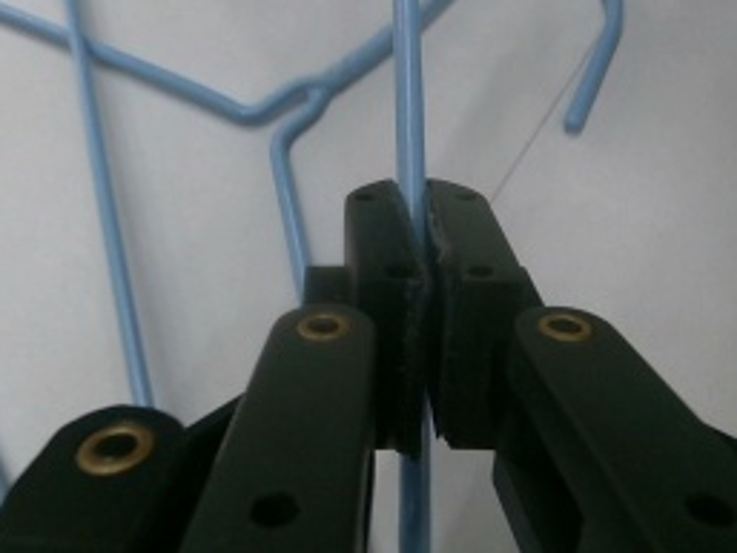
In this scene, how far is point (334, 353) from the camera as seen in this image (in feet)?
0.238

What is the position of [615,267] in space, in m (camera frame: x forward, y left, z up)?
(0.140, -0.056, 0.002)

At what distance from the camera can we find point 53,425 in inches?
5.72

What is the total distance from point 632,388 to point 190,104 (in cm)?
14.9

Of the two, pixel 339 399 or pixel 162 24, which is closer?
pixel 339 399

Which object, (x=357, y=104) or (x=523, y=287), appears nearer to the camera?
(x=523, y=287)

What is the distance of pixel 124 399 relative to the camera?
0.476ft

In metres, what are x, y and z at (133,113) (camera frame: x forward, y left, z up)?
(0.177, 0.067, 0.046)

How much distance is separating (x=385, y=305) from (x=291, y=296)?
0.224 feet

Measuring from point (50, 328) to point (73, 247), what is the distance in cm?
2.2

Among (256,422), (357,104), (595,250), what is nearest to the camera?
(256,422)

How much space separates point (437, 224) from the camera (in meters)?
0.099

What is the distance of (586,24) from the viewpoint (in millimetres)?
166

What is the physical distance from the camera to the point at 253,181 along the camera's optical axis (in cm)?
16.3

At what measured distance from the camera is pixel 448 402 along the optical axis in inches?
3.29

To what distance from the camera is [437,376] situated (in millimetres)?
85

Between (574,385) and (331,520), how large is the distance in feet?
0.097
